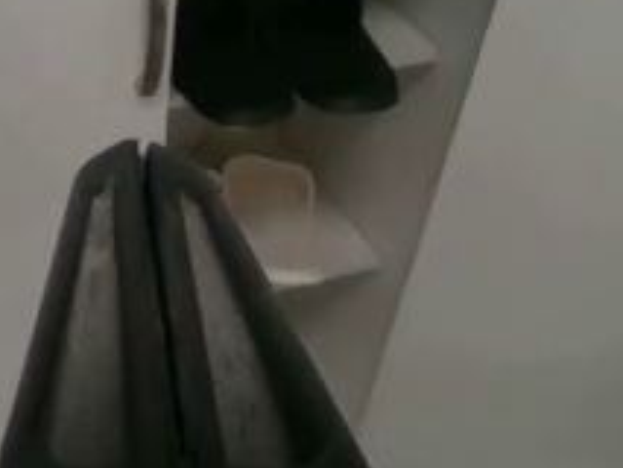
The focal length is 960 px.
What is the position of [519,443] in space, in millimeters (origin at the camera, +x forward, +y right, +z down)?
(807, 153, 162)

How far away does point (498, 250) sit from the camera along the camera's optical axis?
70.4 centimetres

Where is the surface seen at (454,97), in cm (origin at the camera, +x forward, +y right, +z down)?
(66.3, 8.8, -8.9)

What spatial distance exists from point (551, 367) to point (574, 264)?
0.313 ft

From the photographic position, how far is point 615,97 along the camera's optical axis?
2.038ft

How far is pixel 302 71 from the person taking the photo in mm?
619

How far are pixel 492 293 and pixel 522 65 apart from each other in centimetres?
17.9

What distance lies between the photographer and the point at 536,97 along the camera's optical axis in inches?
24.91

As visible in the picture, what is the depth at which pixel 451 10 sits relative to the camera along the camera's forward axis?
0.652 metres

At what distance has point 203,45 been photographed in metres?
0.615

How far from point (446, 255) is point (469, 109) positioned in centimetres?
11.8

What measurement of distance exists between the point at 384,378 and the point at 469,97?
0.854ft

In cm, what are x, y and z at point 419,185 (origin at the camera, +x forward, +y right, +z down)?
(72.0, 7.1, -3.4)

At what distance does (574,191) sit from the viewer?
664mm

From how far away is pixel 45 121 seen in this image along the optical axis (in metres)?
0.474

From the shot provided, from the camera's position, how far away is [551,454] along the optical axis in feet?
2.646

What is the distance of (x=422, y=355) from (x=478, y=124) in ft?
0.683
